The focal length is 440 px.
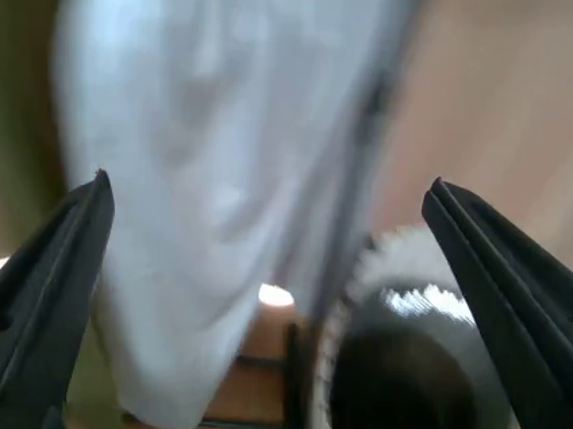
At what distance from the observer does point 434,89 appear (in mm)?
859

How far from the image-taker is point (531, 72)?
852 mm

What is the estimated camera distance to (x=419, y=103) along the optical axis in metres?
0.88

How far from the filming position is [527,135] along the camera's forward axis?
3.187 ft

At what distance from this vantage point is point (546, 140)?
3.215 feet

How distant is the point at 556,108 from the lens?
921mm

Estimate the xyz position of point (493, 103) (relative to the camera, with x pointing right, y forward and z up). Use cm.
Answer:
(40.1, 89.6, 21.7)

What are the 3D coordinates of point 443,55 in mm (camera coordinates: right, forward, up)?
(276, 806, 281)

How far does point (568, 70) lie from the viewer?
33.78 inches

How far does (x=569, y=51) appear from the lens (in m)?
0.83

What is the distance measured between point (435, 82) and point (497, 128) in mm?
197

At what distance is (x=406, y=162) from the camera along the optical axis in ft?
3.24

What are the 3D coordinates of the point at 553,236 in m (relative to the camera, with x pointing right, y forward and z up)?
(0.633, 1.114, -0.054)
